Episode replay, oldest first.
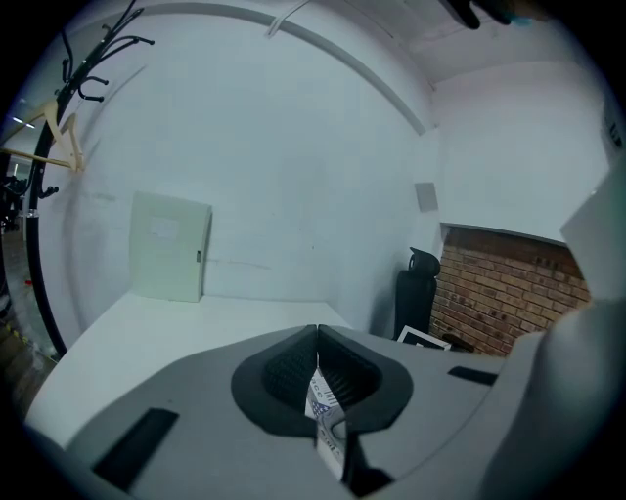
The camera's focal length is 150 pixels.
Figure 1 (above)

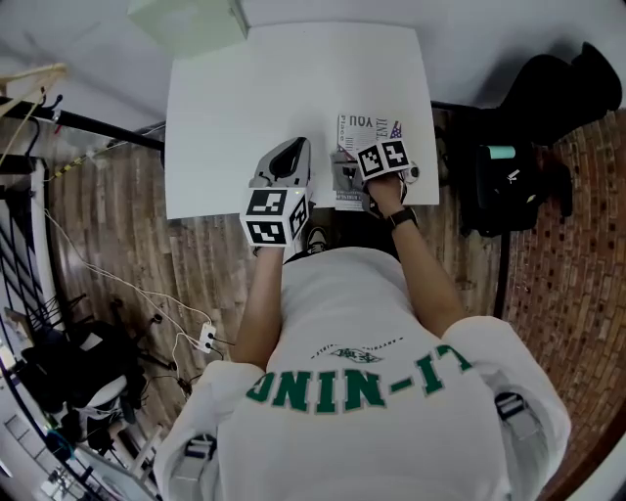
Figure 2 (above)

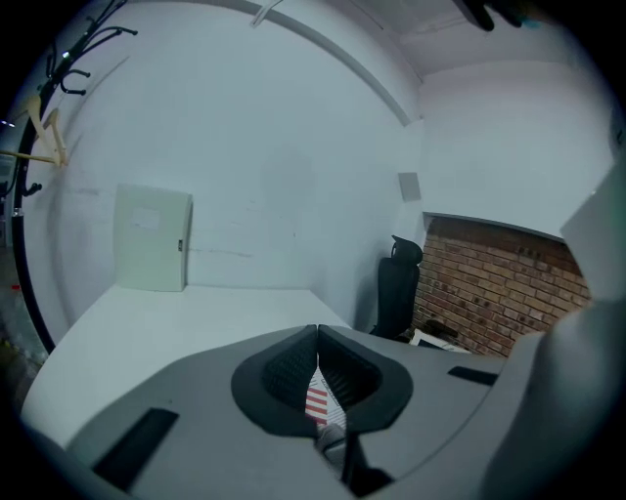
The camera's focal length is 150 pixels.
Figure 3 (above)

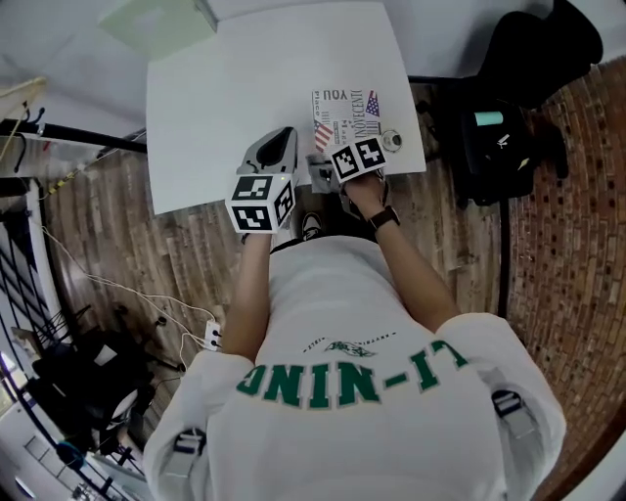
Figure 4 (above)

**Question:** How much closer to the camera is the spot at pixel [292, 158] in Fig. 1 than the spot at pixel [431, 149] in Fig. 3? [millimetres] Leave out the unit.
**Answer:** 360

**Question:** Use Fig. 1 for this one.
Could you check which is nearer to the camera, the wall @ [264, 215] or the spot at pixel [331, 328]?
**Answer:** spot at pixel [331, 328]

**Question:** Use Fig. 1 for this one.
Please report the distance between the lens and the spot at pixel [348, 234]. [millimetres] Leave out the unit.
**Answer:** 711

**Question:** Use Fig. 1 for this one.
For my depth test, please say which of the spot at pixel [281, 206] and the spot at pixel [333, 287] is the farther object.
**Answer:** spot at pixel [333, 287]

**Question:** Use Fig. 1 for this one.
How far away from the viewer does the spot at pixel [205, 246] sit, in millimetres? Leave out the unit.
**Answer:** 444

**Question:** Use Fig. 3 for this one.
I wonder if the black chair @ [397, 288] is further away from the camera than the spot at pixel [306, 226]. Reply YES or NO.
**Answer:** YES.

